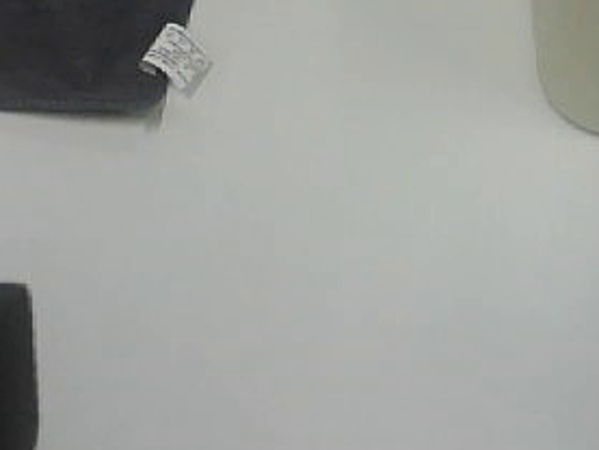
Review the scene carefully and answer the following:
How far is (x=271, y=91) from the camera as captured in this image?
1.497ft

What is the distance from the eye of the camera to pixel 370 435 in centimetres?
37.6

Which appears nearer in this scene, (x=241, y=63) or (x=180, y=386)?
(x=180, y=386)

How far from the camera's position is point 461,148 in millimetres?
442

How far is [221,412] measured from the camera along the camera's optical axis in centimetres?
38.0

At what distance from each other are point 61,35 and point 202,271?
134mm

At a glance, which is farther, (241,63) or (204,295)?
(241,63)

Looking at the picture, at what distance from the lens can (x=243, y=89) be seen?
0.457m

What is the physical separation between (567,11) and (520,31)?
0.070 metres

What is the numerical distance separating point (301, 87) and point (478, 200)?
9.0 cm

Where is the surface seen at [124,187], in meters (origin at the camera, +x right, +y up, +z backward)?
(-0.068, 0.015, -0.429)

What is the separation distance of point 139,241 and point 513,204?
0.146 metres

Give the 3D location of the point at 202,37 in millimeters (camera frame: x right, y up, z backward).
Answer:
(-43, 82, -473)

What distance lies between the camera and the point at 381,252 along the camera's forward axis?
0.415 metres

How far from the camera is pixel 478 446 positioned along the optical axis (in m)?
0.375

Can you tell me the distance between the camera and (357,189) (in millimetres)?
430

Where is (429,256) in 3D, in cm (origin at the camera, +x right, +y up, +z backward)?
(4.9, -1.2, -41.4)

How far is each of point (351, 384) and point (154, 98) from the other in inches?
5.83

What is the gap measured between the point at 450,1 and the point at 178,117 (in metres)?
0.139

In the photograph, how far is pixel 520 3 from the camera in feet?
1.603
